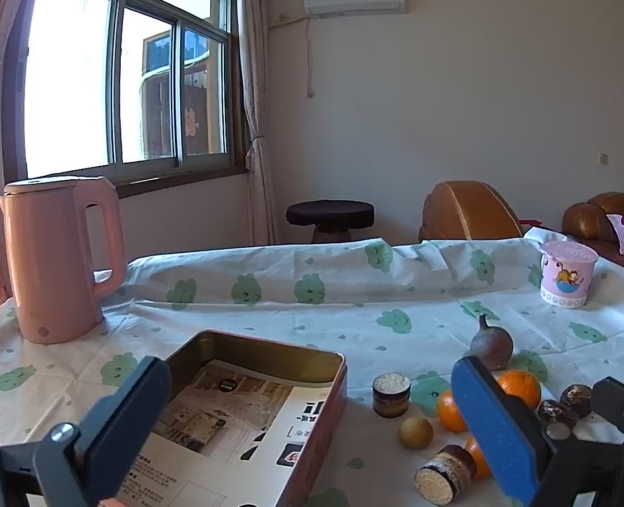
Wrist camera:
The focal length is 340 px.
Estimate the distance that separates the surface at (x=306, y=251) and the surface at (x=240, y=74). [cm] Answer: 221.0 cm
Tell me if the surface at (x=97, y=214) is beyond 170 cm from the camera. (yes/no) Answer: no
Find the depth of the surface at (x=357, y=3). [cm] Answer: 208.6 cm
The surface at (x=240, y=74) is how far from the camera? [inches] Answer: 87.8 in
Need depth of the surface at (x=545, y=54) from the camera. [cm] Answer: 189.6 cm
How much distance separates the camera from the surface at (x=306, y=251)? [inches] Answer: 20.9 in
